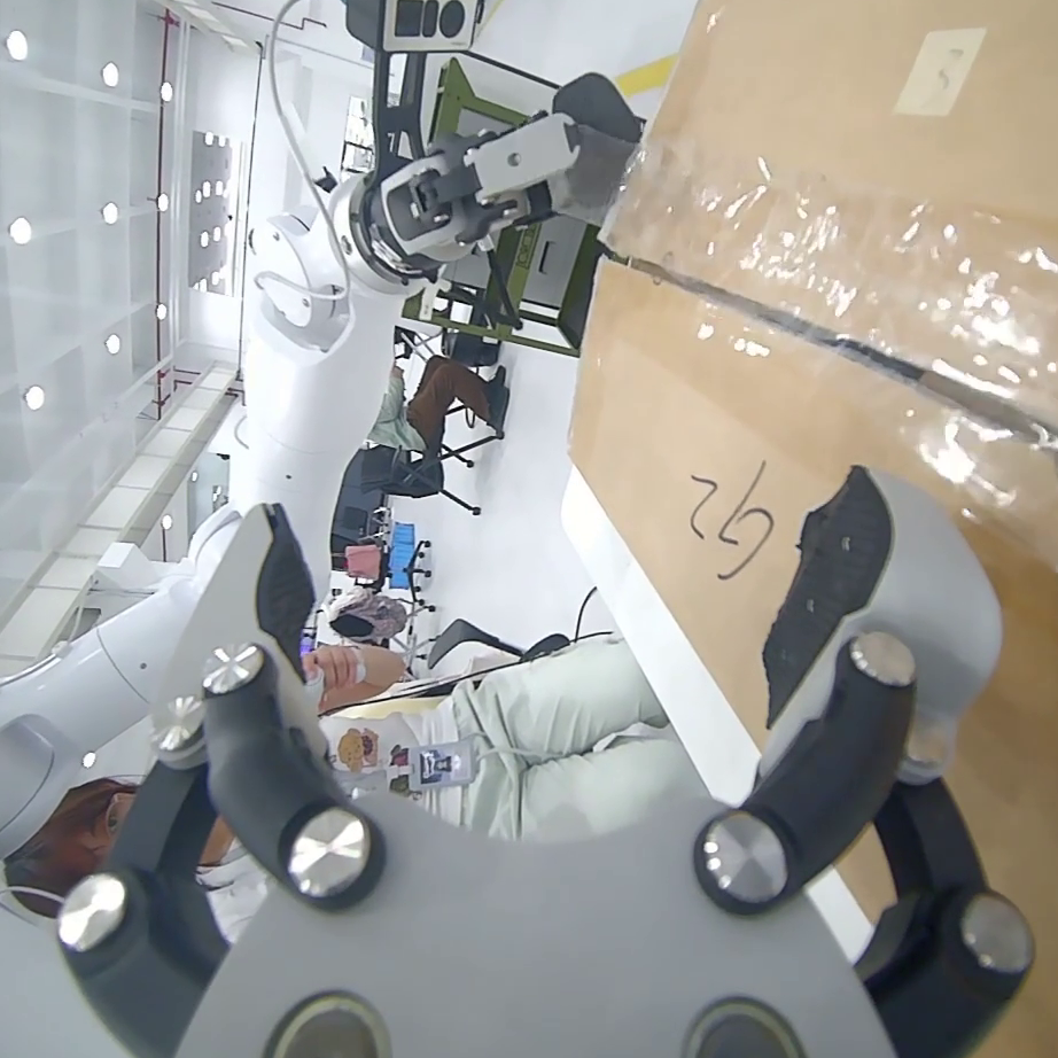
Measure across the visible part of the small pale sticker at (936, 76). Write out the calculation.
Physical span ≈ 2.2 cm
Edges: (919, 115), (958, 28)
Span in the image = √((958 − 919)² + (115 − 28)²) = 95 px
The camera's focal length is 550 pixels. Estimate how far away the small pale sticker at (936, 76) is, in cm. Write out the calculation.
Distance = focal length × physical span / span in the image = 550 × 2.2 / 95 = 12.7 cm
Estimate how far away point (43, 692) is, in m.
0.42
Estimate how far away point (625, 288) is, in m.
0.28
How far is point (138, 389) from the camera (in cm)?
595.0
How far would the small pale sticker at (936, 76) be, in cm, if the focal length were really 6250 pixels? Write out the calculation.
Distance = focal length × physical span / span in the image = 6250 × 2.2 / 95 = 144.7 cm
